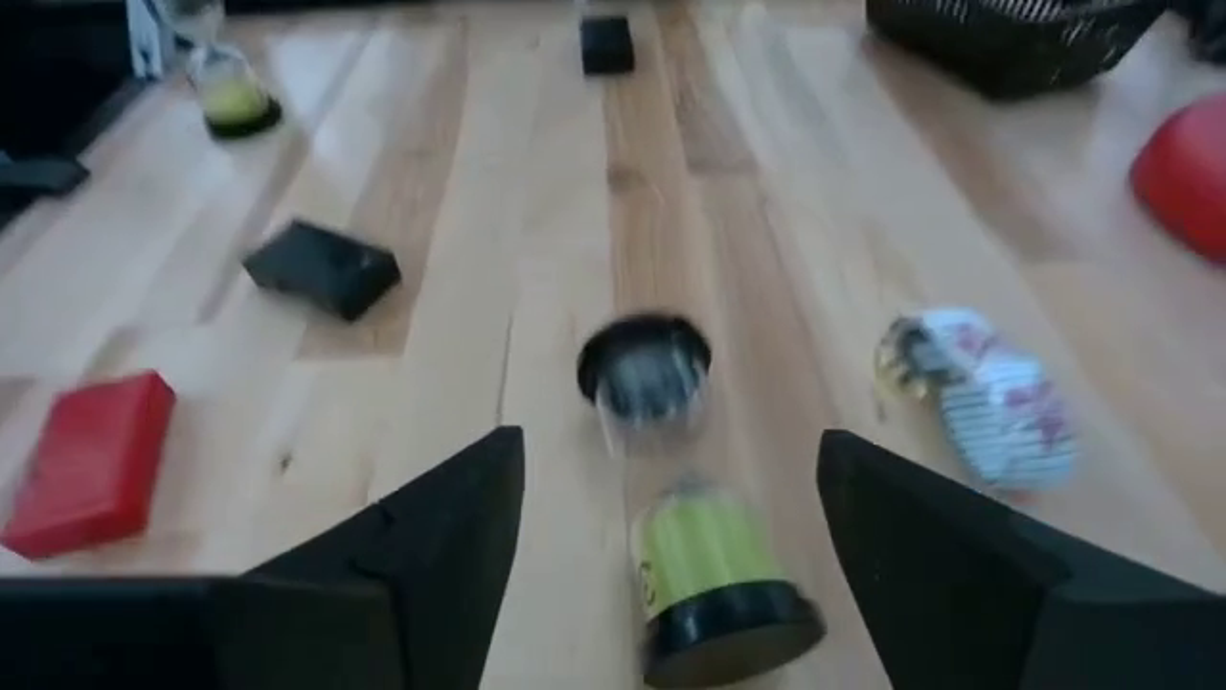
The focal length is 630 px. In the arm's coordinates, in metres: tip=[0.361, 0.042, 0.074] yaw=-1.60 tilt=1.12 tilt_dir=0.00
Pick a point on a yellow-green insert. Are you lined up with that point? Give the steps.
Yellow-green insert: pixel (673, 520)
Spot straight below the gripper: (673, 582)
Gap right in the picture ≈ 0.000 m
Gap up in the picture ≈ 0.018 m
Picture right, in the arm's axes = (cos(yaw), sin(yaw)) = (cos(-1.60), sin(-1.60)) = (-0.029, -1.000)
Picture up, in the arm's axes = (-sin(yaw), cos(yaw)) = (1.000, -0.029)
Move = gap right × picture right + gap up × picture up = 0.000 × (-0.029, -1.000) + 0.018 × (1.000, -0.029) = (0.018, -0.001) m
Goal = tip + move = (0.361, 0.042) + (0.018, -0.001) = (0.379, 0.041) m
Length of the move = √(0.018² + (-0.001)²) = 0.018 m
Lined up (within 0.02 m)? 0.018 < 0.02, so yes
